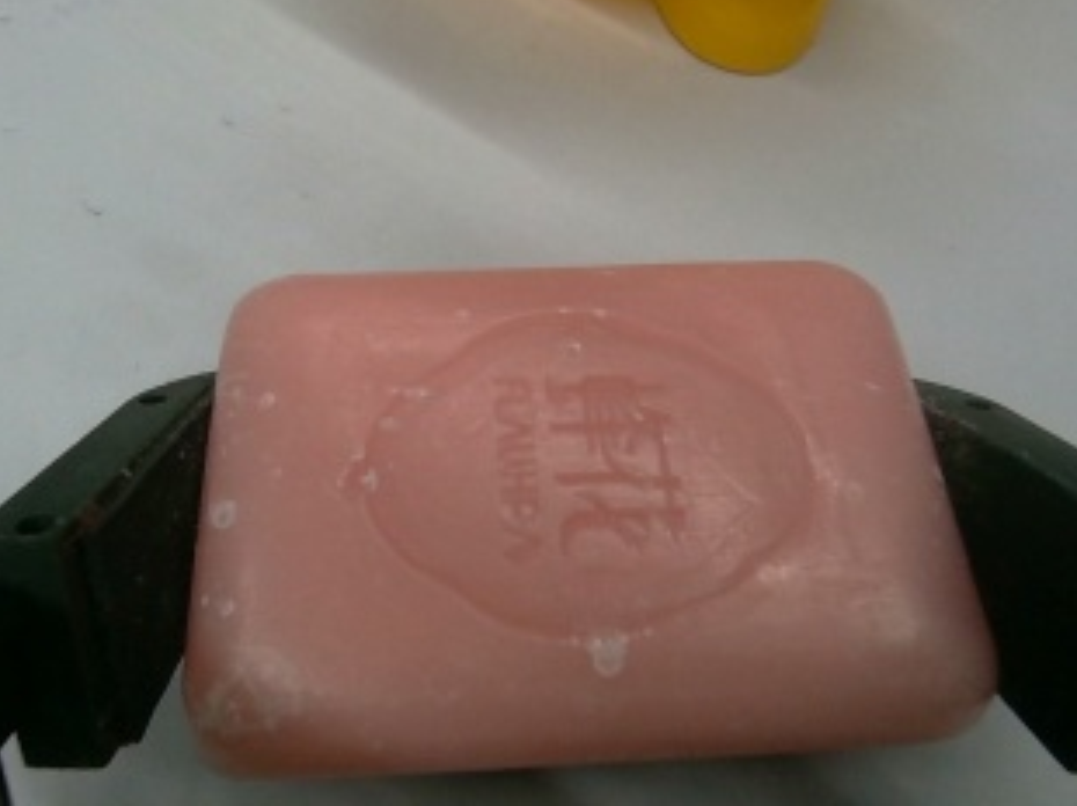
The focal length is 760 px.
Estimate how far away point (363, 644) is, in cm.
6.4
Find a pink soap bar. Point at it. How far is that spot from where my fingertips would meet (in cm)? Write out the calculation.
Where the fingertips would meet: at (548, 432), depth ≈ 11.2 cm
Pink soap bar: at (578, 540), depth ≈ 6.8 cm
Forward = object depth - fingertip depth = 6.8 - 11.2 = -4.4 cm
Right of the fingertips ≈ -0.1 cm
Down from the fingertips ≈ 0.7 cm
Distance = √(forward² + right² + down²) = √((-4.4)² + (-0.1)² + 0.7²) = 4.5 cm
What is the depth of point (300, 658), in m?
0.06
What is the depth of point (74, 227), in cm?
12.0
